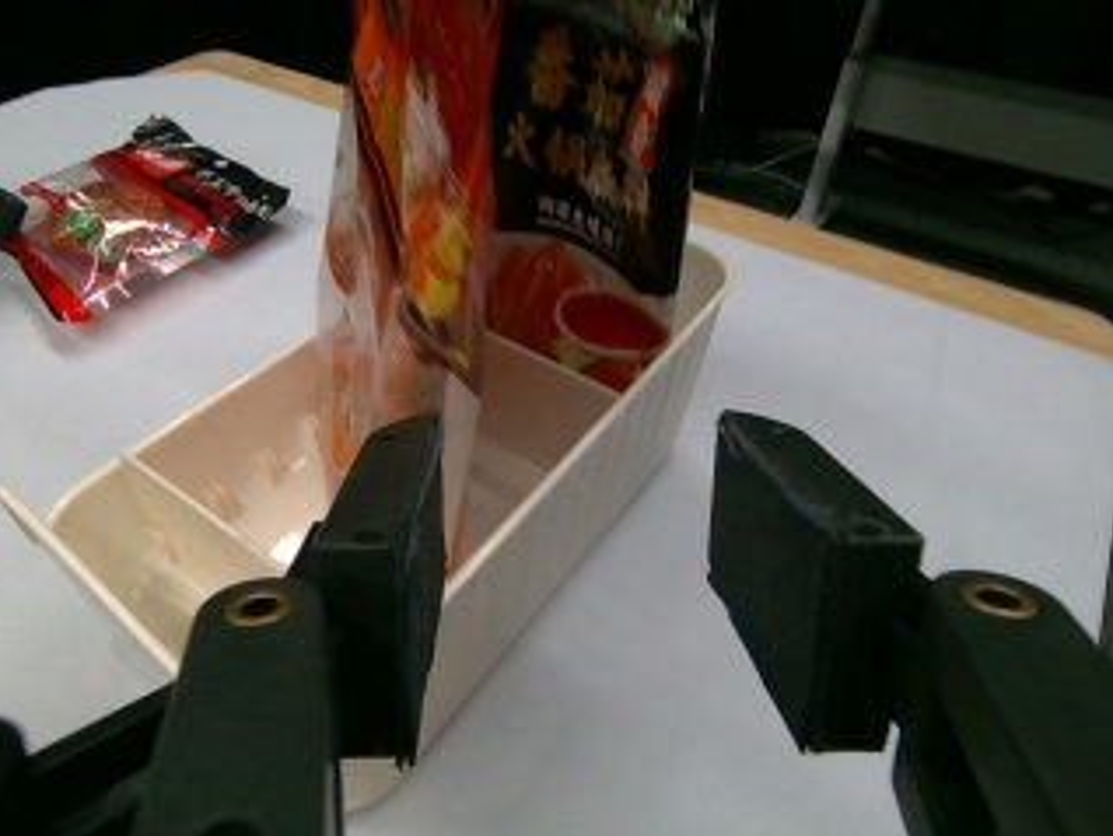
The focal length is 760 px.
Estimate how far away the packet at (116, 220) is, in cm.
44.1
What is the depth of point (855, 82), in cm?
154.0
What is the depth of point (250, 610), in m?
0.068
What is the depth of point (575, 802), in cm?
23.6
